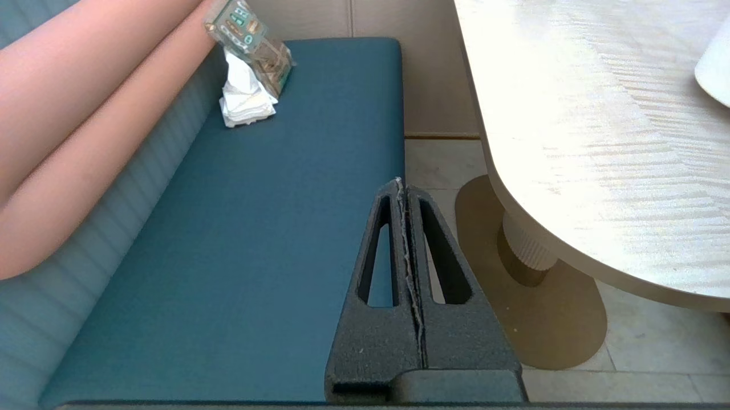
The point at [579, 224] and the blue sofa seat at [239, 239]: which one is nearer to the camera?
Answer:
The point at [579, 224].
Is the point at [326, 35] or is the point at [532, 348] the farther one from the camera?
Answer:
The point at [326, 35].
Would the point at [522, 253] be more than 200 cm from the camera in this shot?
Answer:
No.
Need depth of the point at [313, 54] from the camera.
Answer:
130.9 cm.
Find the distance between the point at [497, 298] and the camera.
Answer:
118.3 cm.
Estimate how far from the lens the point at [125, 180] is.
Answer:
77.4 cm.
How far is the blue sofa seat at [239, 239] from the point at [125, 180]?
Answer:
27.8 cm.
